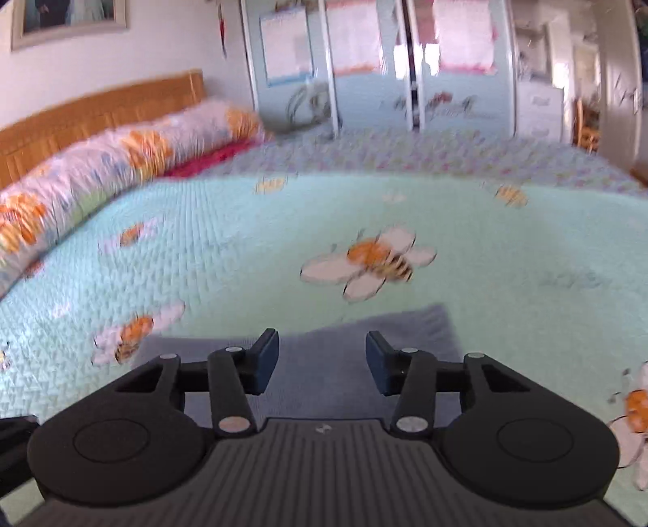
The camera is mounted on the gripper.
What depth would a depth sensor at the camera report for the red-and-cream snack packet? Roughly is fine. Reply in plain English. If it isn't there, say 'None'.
None

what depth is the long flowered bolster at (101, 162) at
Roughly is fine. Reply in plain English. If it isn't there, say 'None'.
The camera is 0.72 metres from the long flowered bolster at (101, 162).

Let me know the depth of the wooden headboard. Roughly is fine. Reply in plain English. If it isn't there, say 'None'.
I'd estimate 0.97 metres.

